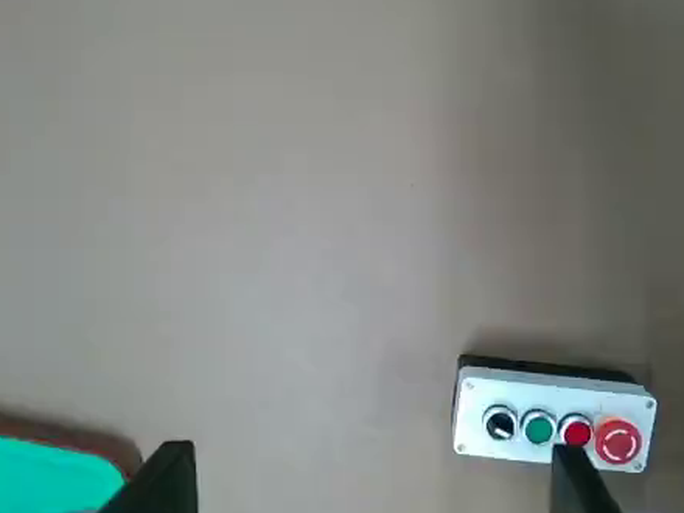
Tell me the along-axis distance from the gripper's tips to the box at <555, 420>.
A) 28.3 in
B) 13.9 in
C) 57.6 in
B
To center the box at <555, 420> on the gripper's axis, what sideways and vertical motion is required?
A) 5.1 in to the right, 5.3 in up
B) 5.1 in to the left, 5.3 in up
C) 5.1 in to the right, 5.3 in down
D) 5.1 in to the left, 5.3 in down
C
